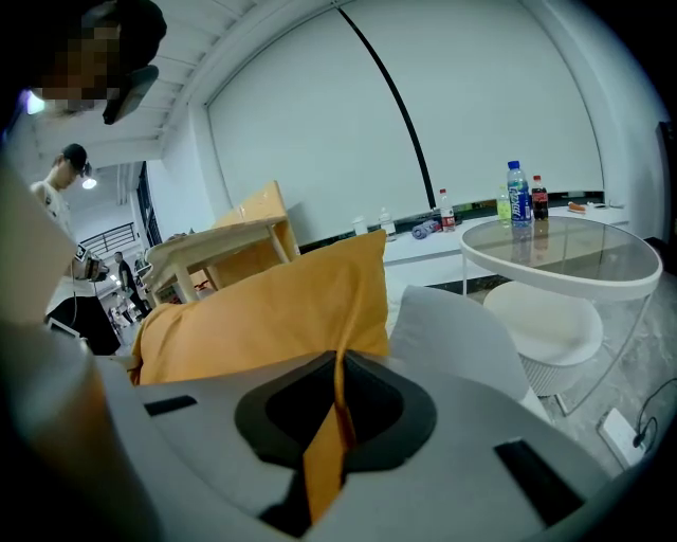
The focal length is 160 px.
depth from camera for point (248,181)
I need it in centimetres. 123.9 centimetres
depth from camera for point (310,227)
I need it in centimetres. 121.6 centimetres
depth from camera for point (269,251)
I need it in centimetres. 112.9 centimetres
